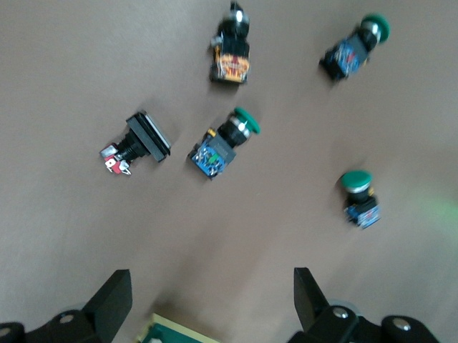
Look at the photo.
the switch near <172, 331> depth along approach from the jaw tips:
6 in
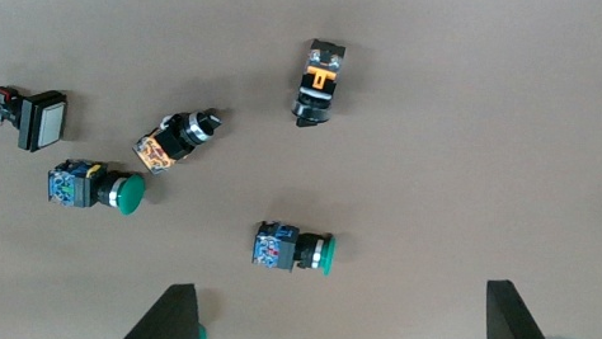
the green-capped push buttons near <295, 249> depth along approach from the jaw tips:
12 in
